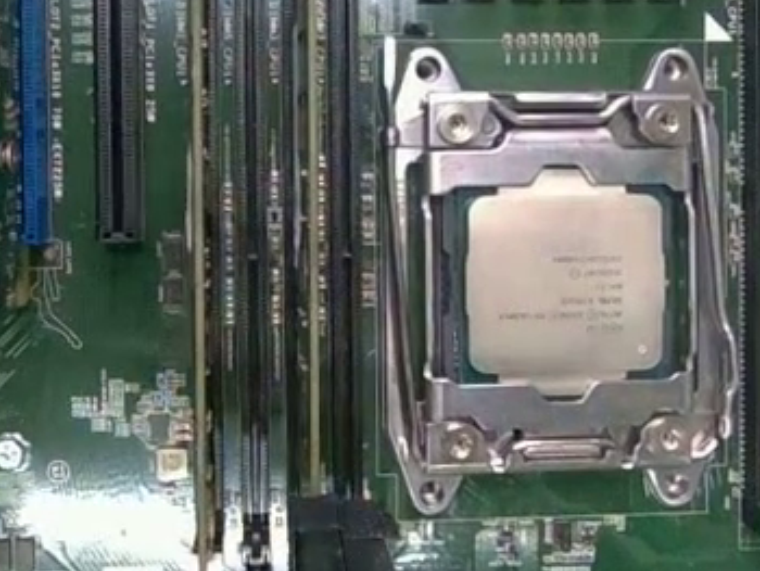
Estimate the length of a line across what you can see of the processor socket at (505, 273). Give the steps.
True span ≈ 7.7 cm
Endpoints: (380, 278), (725, 267)
Apparent span = √((725 - 380)² + (278 - 267)²) = 345 px
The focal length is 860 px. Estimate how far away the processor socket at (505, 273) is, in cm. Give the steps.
Distance = focal length × true span / apparent span = 860 × 7.7 / 345 = 19.2 cm
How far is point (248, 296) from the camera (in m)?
0.188
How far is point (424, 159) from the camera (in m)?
0.188
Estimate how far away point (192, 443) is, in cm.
19.0
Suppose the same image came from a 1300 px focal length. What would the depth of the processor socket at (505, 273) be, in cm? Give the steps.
Distance = focal length × true span / apparent span = 1300 × 7.7 / 345 = 29.0 cm
